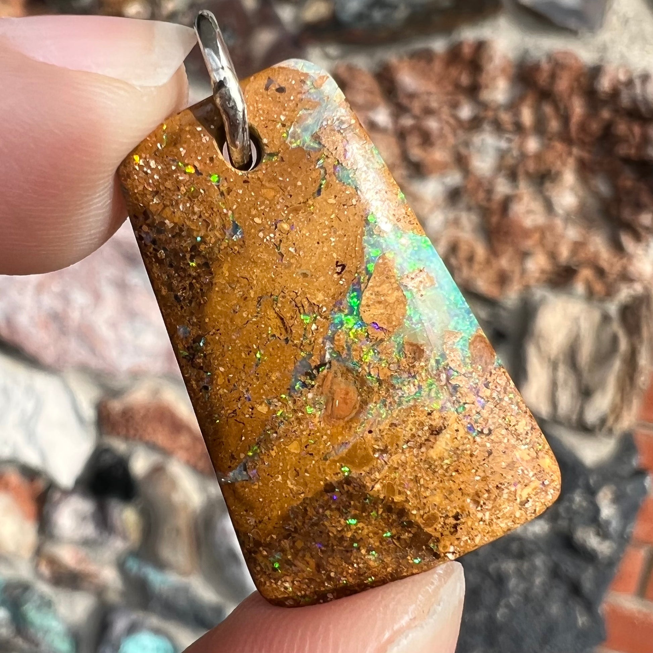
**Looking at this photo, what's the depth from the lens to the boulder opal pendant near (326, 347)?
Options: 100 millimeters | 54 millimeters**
54 millimeters

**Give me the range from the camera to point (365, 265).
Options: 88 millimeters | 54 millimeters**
54 millimeters

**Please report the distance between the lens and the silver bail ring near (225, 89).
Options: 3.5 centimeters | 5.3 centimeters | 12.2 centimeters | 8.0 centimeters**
5.3 centimeters

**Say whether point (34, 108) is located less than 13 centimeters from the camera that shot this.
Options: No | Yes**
Yes

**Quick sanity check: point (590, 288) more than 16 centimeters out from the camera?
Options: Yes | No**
No

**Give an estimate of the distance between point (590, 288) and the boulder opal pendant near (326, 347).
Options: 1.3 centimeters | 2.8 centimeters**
2.8 centimeters

